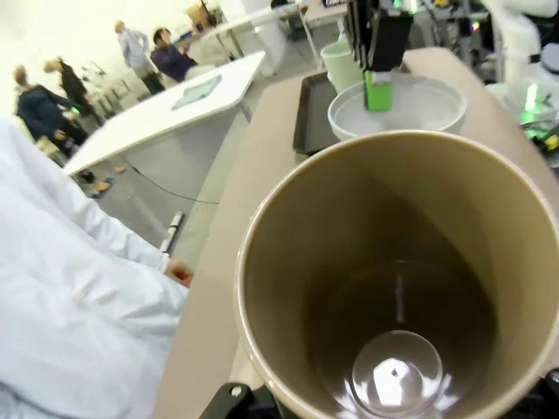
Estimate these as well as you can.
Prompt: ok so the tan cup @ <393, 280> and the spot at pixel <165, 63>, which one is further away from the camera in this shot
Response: The spot at pixel <165, 63>.

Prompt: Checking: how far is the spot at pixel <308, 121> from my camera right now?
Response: 26.6 in.

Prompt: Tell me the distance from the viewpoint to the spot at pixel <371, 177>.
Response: 4.1 in.

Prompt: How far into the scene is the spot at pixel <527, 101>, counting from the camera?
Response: 24.6 in.

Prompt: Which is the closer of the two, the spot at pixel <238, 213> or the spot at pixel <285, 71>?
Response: The spot at pixel <238, 213>.

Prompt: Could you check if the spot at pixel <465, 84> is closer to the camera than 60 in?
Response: Yes.

